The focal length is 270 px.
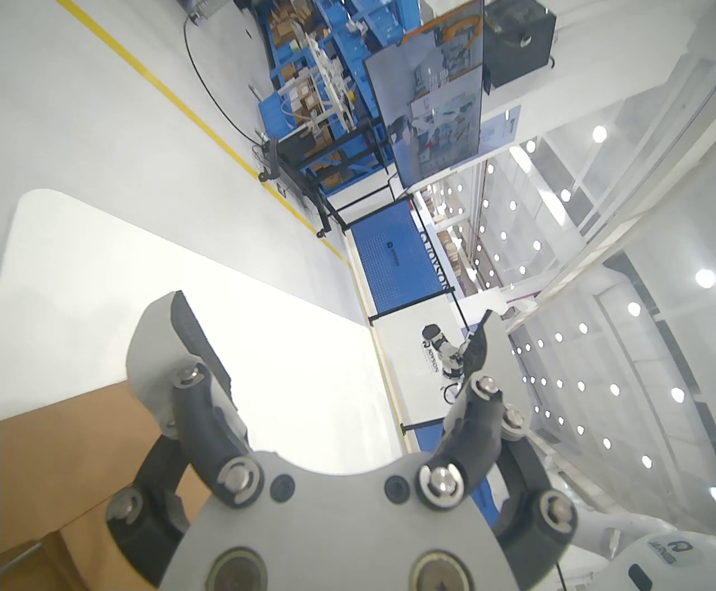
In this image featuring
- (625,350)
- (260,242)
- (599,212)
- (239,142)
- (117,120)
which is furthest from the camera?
(625,350)

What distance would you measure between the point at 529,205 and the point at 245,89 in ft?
15.414

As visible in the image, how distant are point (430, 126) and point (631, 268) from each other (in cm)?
373.8

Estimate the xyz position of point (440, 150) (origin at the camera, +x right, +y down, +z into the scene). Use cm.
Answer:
(94.6, -144.0, 252.6)

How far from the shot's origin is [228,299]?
1.253 feet

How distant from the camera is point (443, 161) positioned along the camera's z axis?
8.735ft

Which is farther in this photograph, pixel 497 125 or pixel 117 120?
pixel 497 125

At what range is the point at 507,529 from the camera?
0.203 feet

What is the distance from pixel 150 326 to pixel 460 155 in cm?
321.5

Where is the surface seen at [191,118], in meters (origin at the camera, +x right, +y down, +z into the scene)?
(-0.910, -1.092, 1.545)

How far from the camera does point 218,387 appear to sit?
0.080 metres

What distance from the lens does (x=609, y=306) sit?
4.081 m

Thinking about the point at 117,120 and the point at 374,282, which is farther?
the point at 374,282

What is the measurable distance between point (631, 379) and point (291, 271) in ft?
18.124

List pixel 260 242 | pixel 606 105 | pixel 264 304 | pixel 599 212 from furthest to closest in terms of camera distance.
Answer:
pixel 599 212 > pixel 606 105 > pixel 260 242 > pixel 264 304

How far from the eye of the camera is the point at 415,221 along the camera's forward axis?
3797mm

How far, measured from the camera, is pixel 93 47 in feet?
3.323

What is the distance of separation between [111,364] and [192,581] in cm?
23.9

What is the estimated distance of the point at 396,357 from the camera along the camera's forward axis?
350.7 cm

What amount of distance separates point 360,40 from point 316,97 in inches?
48.14

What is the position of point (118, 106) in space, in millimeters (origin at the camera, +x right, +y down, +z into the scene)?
(-967, -839, 1065)

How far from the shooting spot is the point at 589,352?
466.5 centimetres

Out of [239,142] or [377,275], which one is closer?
[239,142]
